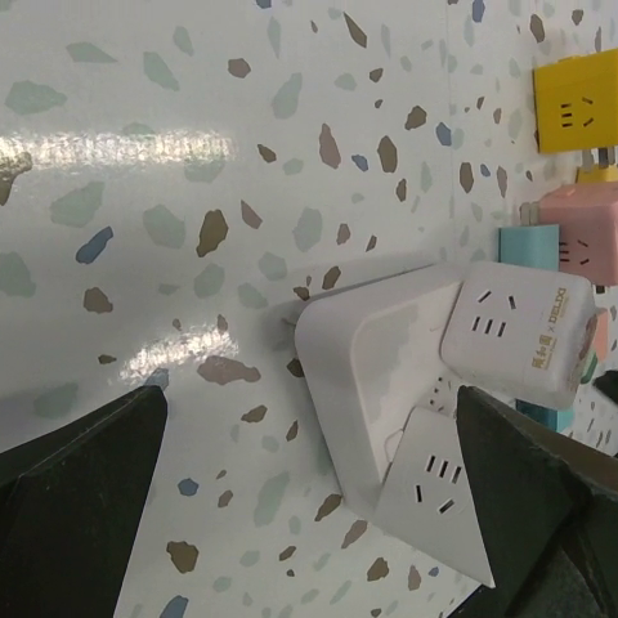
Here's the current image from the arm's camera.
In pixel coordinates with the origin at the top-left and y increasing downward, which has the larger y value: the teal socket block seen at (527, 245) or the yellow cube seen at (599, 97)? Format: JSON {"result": "the teal socket block"}
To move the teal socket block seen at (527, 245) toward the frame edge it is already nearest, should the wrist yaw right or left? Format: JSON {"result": "left"}
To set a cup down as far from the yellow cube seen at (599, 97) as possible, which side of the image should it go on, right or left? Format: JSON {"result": "left"}
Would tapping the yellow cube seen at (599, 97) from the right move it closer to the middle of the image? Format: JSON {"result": "yes"}
